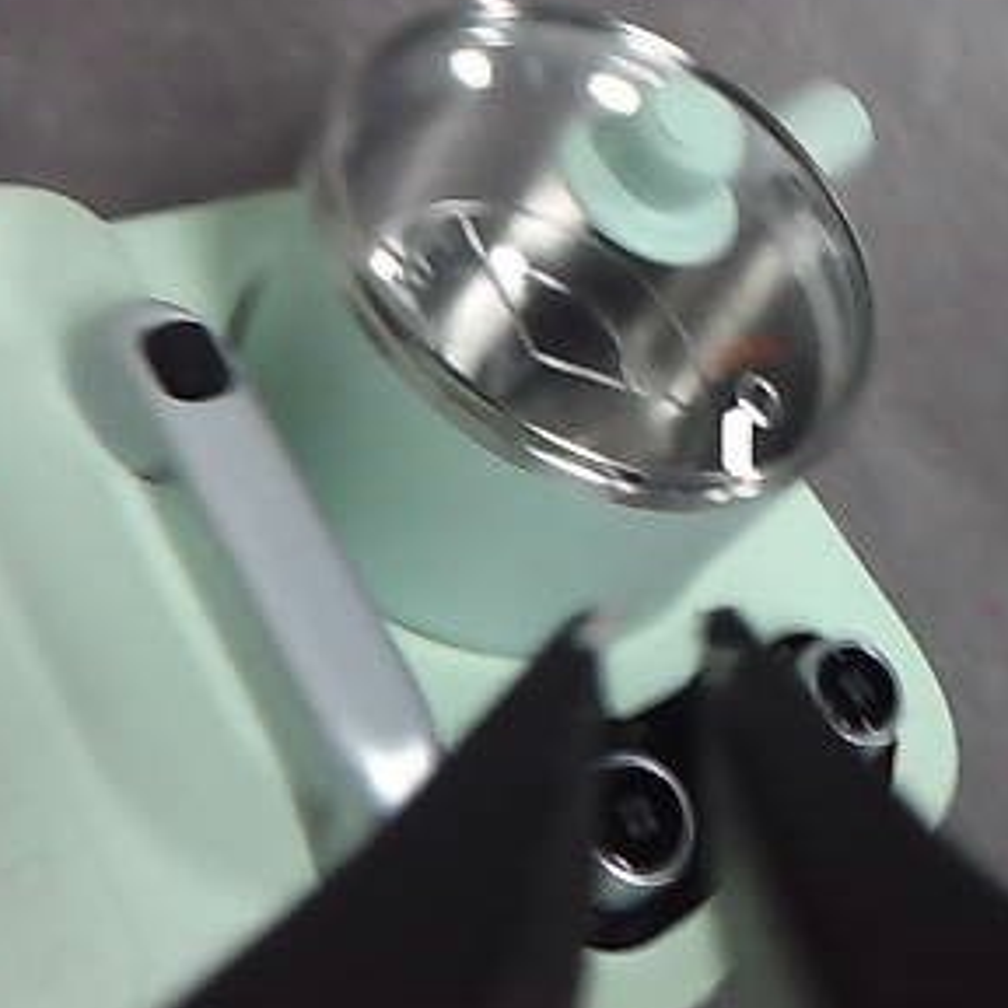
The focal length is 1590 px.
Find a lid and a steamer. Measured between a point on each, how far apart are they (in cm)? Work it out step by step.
Lid: at (582, 250), depth ≈ 39.6 cm
Steamer: at (456, 488), depth ≈ 37.1 cm
Offset in the image plane ≈ 6.3 cm
Depth offset = 39.6 - 37.1 = 2.5 cm
Distance = sqrt(offset in the image plane^2 + depth offset^2) = sqrt(6.3^2 + 2.5^2) = 6.8 cm
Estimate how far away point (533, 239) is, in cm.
40.1
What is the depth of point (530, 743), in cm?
9.8
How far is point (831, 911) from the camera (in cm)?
7.9
